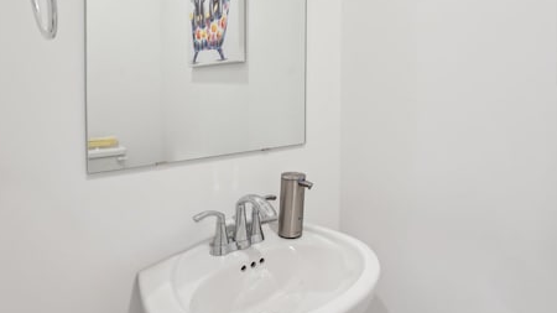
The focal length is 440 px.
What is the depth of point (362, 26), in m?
1.326
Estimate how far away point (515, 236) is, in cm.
102.6
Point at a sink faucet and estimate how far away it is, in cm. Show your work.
Pixel: (240, 224)
Edge pixels: (209, 248), (275, 198)
Span in pixels = sqrt((275 - 209)**2 + (248 - 198)**2) = 83 px
Real span ~ 19.5 cm
Depth = focal length * real span / span in pixels = 440 * 19.5 / 83 = 103.4 cm
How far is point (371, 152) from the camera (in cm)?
130.4
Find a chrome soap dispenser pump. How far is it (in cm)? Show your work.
Pixel: (292, 204)
Edge pixels: (289, 238), (295, 172)
Span in pixels = sqrt((295 - 289)**2 + (238 - 172)**2) = 66 px
Real span ~ 16.6 cm
Depth = focal length * real span / span in pixels = 440 * 16.6 / 66 = 110.7 cm
